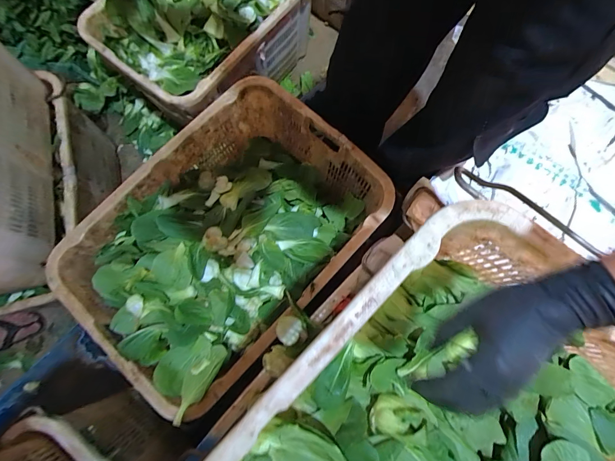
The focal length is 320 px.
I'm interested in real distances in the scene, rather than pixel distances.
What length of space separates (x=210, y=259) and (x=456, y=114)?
62.0 cm

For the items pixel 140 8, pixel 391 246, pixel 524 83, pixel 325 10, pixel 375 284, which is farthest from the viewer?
pixel 325 10

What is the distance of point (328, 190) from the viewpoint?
0.997m

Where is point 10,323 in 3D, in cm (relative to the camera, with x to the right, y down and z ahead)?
(-123.7, 38.9, 132.7)

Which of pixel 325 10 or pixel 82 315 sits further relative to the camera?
pixel 325 10

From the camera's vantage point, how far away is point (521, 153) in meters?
0.745

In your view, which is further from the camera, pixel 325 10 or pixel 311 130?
pixel 325 10

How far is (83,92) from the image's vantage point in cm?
139.9

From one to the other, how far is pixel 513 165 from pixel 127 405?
123.2cm

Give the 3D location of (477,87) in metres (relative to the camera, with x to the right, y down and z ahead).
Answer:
(0.260, -0.218, 0.487)

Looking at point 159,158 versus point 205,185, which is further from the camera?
point 205,185

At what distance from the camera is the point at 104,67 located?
4.497ft

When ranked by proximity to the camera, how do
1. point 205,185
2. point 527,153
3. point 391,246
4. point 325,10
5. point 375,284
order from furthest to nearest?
point 325,10 → point 205,185 → point 527,153 → point 391,246 → point 375,284

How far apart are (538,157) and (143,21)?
1297mm

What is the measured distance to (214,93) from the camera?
1.016 metres

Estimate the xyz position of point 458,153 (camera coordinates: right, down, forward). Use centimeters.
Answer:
(27.5, -14.0, 58.2)

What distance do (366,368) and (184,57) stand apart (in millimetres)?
1108

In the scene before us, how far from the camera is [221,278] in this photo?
2.583 ft

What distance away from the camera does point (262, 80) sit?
772mm

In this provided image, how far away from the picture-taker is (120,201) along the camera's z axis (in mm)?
750

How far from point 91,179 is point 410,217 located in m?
1.046

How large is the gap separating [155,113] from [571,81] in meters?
1.479

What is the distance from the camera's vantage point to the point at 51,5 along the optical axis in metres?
1.331
